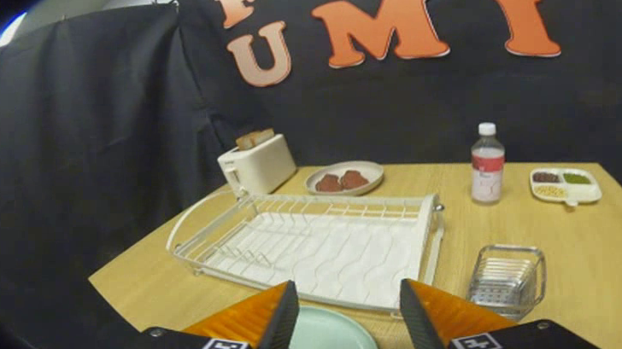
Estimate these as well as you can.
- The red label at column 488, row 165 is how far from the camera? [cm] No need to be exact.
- about 41 centimetres
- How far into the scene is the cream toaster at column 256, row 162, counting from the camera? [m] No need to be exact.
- about 0.71 metres
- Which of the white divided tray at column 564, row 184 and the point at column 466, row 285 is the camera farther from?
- the white divided tray at column 564, row 184
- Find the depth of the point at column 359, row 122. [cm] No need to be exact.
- about 81 centimetres
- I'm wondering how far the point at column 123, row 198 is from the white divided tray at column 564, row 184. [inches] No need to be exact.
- about 55 inches
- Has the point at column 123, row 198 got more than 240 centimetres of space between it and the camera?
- nope
